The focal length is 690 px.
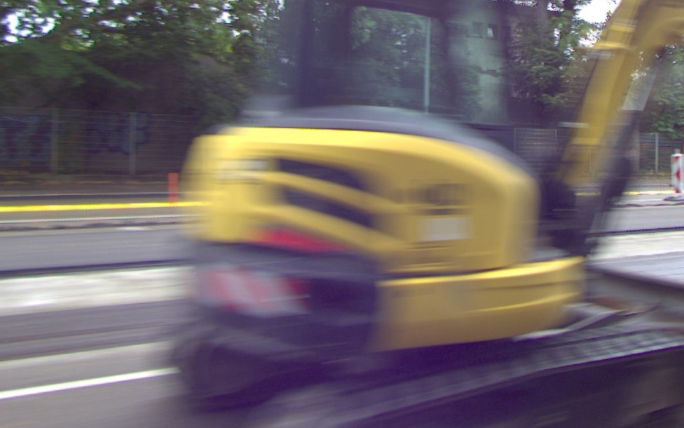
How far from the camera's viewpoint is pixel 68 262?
26.7ft

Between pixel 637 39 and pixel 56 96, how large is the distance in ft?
82.1

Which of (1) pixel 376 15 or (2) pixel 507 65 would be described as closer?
(1) pixel 376 15

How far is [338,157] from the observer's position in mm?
2860

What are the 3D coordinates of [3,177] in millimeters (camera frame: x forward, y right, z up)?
(23588, -10945, 1211)

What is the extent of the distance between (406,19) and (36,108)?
28.1m

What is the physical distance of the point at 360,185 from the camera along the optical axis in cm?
319

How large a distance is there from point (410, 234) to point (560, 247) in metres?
1.39

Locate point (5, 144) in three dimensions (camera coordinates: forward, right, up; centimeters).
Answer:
(2808, -1300, 264)

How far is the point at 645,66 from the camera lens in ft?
14.4

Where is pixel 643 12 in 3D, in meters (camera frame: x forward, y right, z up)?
(4.18, 1.93, 1.23)

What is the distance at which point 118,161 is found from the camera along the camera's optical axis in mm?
27678

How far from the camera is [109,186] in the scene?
21863 millimetres

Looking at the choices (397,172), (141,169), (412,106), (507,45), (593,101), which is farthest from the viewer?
(141,169)

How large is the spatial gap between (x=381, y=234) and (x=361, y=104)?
555 millimetres

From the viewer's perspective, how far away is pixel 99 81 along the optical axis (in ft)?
81.8

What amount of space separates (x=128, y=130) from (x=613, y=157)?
1009 inches

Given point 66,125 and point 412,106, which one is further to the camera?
point 66,125

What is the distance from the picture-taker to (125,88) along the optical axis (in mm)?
27438

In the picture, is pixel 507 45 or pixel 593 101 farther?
pixel 593 101

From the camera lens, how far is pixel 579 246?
12.9 feet

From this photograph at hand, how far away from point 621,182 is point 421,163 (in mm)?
1844

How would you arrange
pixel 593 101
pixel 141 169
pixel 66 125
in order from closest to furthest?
1. pixel 593 101
2. pixel 66 125
3. pixel 141 169
